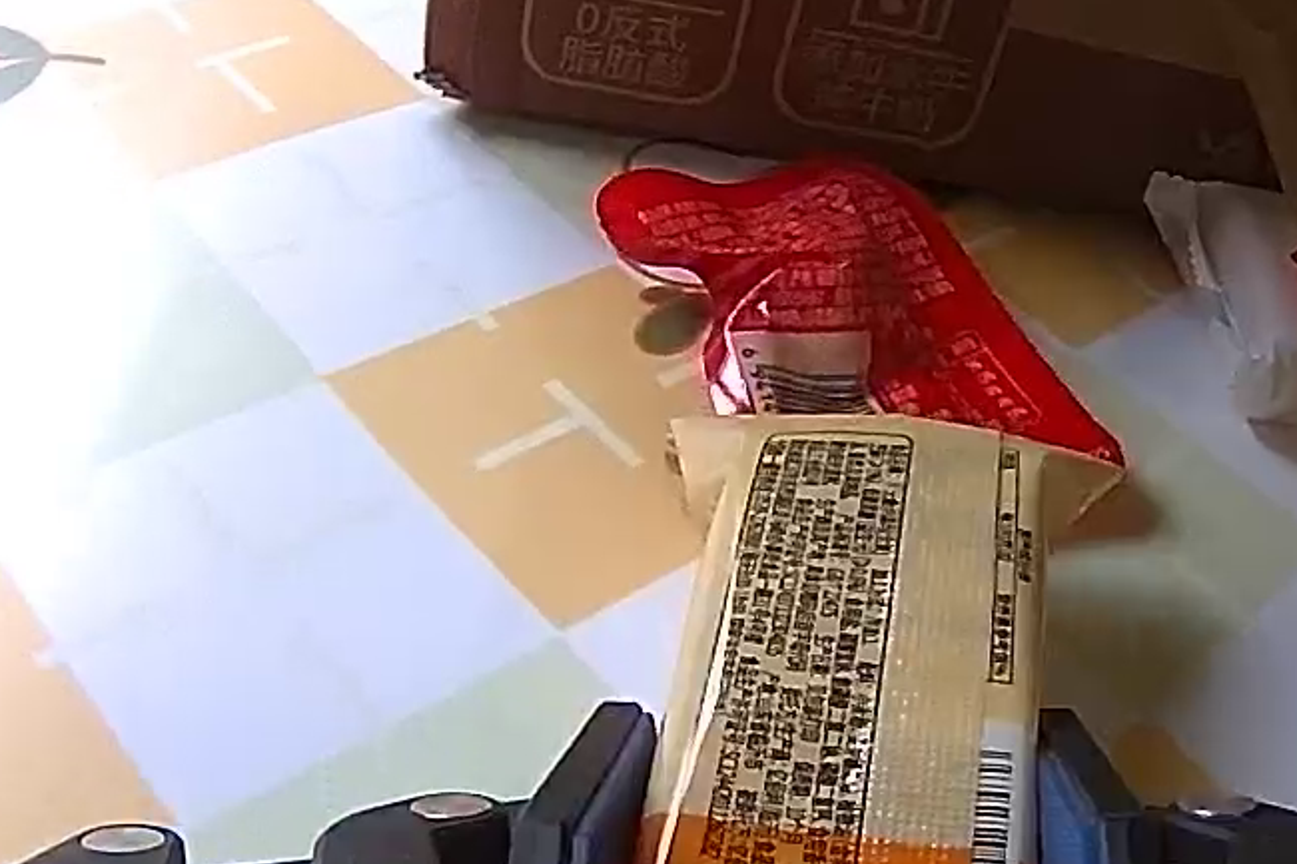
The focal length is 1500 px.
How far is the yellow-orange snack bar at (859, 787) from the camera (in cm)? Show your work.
Real span ≈ 3.3 cm
Opposite edges: (659, 777), (1027, 797)
Apparent span = √((1027 − 659)² + (797 − 777)²) = 369 px
Depth = focal length × real span / apparent span = 1500 × 3.3 / 369 = 13.4 cm
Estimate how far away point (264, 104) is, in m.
0.256
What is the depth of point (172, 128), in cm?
24.5
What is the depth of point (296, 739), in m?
0.166
